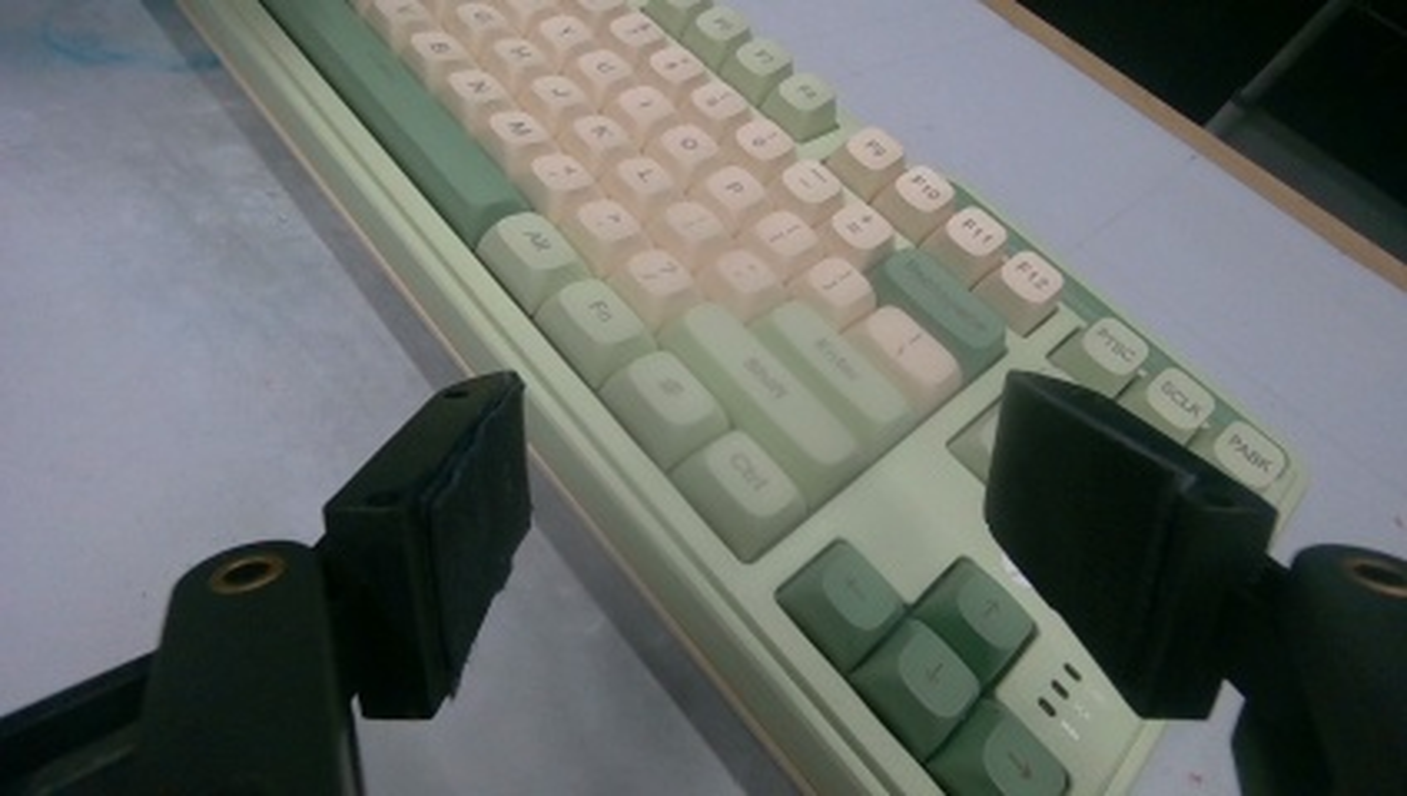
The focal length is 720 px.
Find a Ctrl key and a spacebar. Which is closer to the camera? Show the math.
Ctrl key: at (735, 485), depth ≈ 13.8 cm
Spacebar: at (456, 174), depth ≈ 16.8 cm
Compare the depths: 13.8 < 16.8
Closer: Ctrl key
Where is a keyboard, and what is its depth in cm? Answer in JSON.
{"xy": [764, 303], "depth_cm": 16.9}
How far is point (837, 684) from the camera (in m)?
0.13
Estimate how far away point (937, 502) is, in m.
0.15
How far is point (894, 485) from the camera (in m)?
0.15
